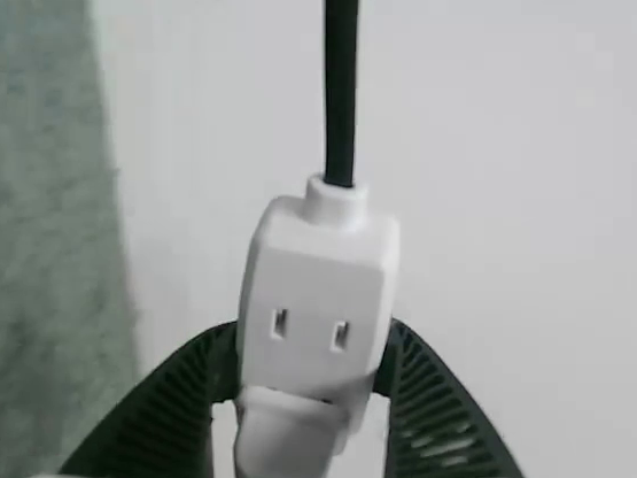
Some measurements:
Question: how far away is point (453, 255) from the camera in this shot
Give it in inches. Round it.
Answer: 12 inches

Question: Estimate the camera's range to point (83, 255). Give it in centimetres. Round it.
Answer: 24 centimetres

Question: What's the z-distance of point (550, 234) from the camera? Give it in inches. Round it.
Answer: 12 inches

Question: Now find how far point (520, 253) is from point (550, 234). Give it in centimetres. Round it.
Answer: 2 centimetres

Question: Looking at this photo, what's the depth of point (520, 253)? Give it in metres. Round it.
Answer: 0.30 metres

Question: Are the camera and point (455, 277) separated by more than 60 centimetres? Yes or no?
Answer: no

